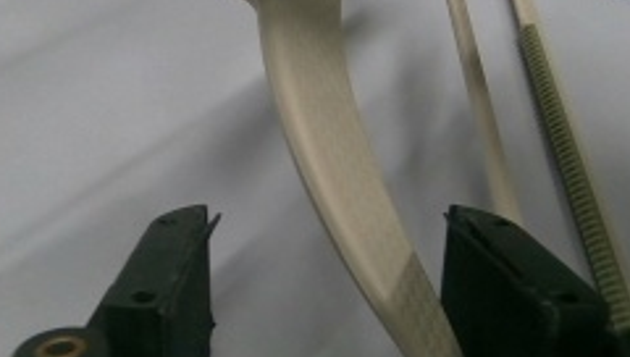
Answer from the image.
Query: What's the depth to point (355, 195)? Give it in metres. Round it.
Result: I'd estimate 0.08 metres.
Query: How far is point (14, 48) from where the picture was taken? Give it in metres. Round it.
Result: Around 0.14 metres.
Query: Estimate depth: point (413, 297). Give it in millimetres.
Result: Depth: 79 millimetres.
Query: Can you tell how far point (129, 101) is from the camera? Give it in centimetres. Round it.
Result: 14 centimetres, roughly.
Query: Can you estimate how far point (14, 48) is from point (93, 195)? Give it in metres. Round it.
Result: I'd say 0.05 metres.
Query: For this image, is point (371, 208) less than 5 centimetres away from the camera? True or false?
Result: false
